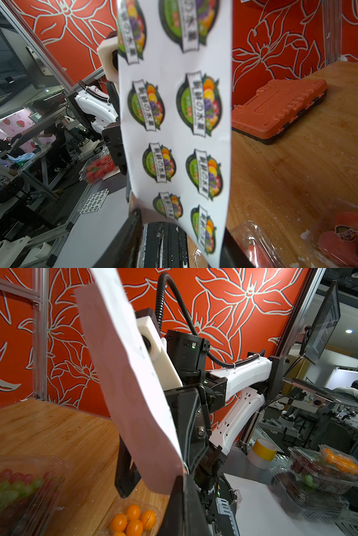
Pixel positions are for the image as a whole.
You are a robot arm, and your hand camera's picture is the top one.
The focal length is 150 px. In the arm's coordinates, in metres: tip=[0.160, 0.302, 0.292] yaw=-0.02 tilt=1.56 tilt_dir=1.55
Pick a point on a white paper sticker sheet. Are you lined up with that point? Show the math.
White paper sticker sheet: pixel (172, 139)
Where the gripper would land, going straight down: (174, 216)
Error right in the image ~ 0.023 m
Error up in the image ~ 0.004 m
Image right, in the arm's axes = (cos(yaw), sin(yaw)) = (cos(-0.02), sin(-0.02)) = (1.000, -0.020)
Image up, in the arm's axes = (-sin(yaw), cos(yaw)) = (0.020, 1.000)
Move = error right * image right + error up * image up = 0.023 * (1.000, -0.020) + 0.004 * (0.020, 1.000) = (0.023, 0.004) m
New position = tip + move = (0.160, 0.302) + (0.023, 0.004) = (0.183, 0.306) m
Length of the move = sqrt(0.023**2 + 0.004**2) = 0.023 m
Lined up (within 0.02 m)? 0.023 >= 0.02, so no
